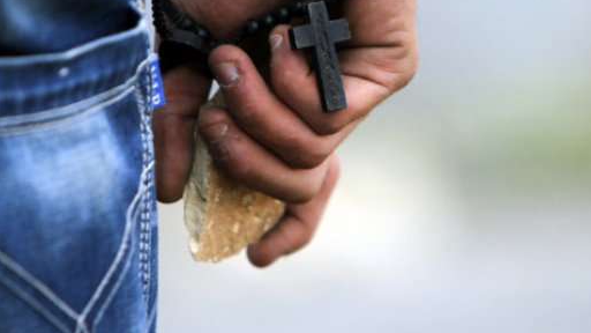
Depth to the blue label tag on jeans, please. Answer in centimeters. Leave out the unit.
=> 54
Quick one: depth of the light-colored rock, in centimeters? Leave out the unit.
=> 64
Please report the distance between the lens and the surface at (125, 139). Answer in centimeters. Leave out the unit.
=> 48
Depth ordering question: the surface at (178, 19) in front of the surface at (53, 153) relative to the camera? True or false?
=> False
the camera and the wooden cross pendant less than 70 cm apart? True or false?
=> True
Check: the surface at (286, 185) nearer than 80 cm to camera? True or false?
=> True
